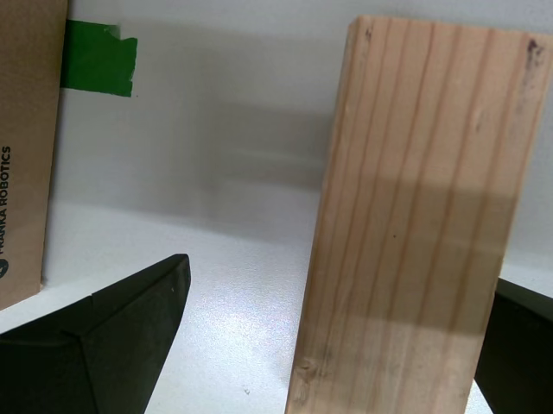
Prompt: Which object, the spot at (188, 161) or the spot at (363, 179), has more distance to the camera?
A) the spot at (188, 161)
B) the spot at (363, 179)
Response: A

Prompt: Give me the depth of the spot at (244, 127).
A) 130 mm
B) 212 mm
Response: A

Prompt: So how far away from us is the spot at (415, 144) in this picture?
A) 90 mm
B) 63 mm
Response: B

